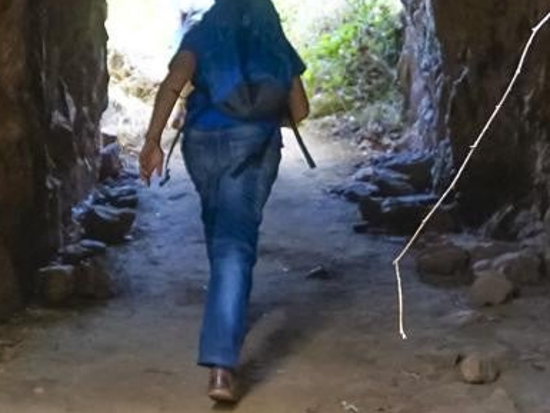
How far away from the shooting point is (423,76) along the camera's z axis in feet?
24.7

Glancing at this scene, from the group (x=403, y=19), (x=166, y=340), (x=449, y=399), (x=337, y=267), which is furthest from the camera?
(x=403, y=19)

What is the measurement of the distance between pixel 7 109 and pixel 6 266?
0.71m

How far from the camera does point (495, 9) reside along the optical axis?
5514 mm

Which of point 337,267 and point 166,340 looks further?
point 337,267

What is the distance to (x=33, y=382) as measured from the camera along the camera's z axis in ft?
12.5

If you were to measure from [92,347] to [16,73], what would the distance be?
1390 millimetres

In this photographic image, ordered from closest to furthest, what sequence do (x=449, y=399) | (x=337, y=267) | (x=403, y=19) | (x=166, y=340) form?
1. (x=449, y=399)
2. (x=166, y=340)
3. (x=337, y=267)
4. (x=403, y=19)

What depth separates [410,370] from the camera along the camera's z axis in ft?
12.6

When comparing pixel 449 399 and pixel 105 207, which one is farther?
pixel 105 207

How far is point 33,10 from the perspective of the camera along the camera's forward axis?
197 inches

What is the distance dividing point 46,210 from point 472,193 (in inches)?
91.3

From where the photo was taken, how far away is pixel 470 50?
5.88 metres

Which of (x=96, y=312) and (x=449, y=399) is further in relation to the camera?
(x=96, y=312)

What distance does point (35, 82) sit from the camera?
5.07m

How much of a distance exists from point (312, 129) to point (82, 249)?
4.66m

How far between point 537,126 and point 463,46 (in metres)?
1.07

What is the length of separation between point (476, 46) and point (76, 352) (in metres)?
3.00

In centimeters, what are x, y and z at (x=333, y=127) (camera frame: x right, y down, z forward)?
(56, -76, 954)

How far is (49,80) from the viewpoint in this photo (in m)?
5.42

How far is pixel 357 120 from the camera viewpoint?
936 centimetres

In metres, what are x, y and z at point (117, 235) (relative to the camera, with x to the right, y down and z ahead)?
(-0.89, 0.15, 5.76)

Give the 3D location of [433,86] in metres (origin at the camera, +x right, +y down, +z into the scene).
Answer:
(1.11, -0.85, 7.00)
